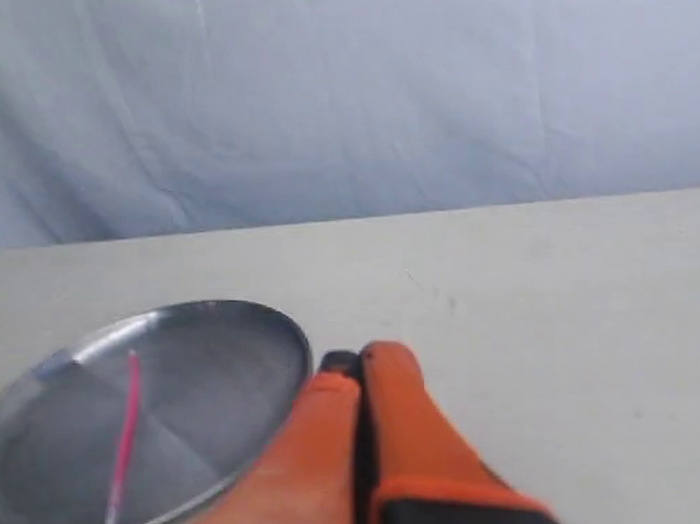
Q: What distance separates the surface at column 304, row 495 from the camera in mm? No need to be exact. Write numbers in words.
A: seventy-five millimetres
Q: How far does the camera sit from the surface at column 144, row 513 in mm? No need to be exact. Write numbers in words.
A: four hundred forty-one millimetres
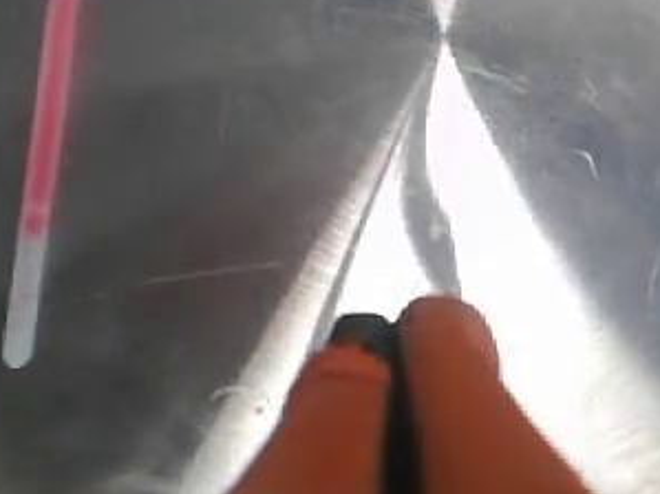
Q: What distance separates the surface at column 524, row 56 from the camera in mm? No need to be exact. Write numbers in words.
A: two hundred sixteen millimetres
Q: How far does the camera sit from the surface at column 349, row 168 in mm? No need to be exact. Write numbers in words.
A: two hundred thirteen millimetres
